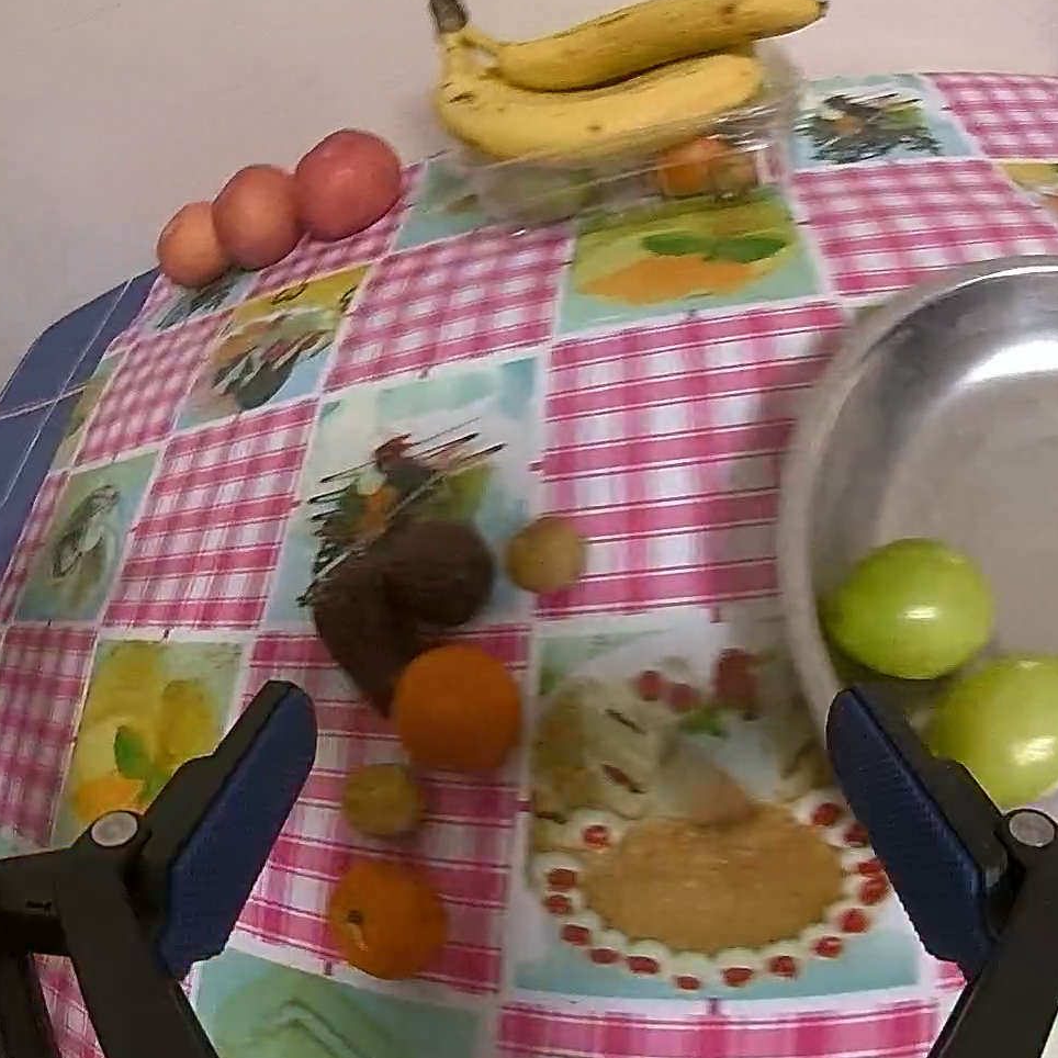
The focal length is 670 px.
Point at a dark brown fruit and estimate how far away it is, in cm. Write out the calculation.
Position in the image: (438, 569)
Edge pixels: (437, 519), (437, 628)
Span in the image = 628 - 519 = 109 px
Real span ≈ 3.7 cm
Distance = focal length * real span / span in the image = 670 * 3.7 / 109 = 22.7 cm
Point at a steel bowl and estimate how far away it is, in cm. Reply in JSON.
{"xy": [1017, 409], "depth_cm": 20.5}
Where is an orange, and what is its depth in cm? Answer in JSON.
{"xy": [457, 701], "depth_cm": 18.6}
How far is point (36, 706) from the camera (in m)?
0.281
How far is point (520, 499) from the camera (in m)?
0.254
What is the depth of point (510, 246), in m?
0.354
